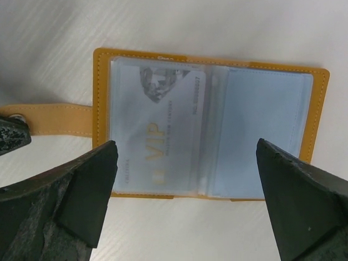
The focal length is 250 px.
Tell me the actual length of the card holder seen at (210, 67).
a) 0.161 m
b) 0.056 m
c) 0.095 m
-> a) 0.161 m
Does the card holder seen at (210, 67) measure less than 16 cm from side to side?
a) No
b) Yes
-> b) Yes
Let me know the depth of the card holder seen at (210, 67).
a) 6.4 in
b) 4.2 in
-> a) 6.4 in
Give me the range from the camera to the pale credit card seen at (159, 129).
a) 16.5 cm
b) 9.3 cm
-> a) 16.5 cm
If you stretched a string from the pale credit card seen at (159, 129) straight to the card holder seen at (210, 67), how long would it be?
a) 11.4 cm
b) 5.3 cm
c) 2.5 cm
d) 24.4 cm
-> b) 5.3 cm
